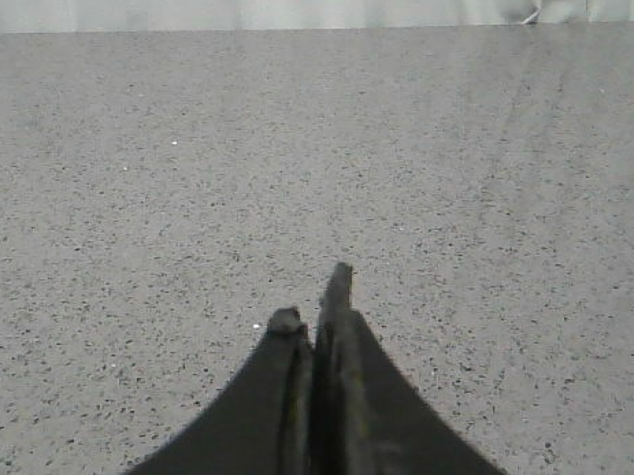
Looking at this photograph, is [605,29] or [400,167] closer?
[400,167]

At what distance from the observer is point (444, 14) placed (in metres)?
0.760

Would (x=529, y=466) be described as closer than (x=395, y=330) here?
Yes

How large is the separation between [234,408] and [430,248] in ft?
1.096

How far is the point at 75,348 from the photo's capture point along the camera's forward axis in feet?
1.124

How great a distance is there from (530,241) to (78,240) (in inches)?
10.98

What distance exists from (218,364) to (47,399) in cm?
7.8

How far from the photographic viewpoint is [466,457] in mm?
76

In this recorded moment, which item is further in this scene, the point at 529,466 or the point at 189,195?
the point at 189,195

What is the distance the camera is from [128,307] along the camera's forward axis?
0.367 meters

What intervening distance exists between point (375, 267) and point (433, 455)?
31.9cm

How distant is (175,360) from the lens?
335 millimetres

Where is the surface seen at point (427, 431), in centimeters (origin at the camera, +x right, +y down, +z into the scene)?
(1.3, 2.3, 8.1)

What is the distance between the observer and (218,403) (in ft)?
0.285

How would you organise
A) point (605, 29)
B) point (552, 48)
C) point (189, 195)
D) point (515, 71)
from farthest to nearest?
point (605, 29) > point (552, 48) > point (515, 71) > point (189, 195)

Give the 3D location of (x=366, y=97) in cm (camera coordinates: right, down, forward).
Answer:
(4.4, -12.6, 59.7)

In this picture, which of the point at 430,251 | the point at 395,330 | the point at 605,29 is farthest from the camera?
the point at 605,29

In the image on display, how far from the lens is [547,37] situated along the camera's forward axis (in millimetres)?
725

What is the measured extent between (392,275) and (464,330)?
56mm

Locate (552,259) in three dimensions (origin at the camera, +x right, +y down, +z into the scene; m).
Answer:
(0.140, 0.013, 0.399)

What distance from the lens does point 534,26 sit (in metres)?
0.756

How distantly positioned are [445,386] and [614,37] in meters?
0.557

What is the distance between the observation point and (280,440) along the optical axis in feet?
0.255
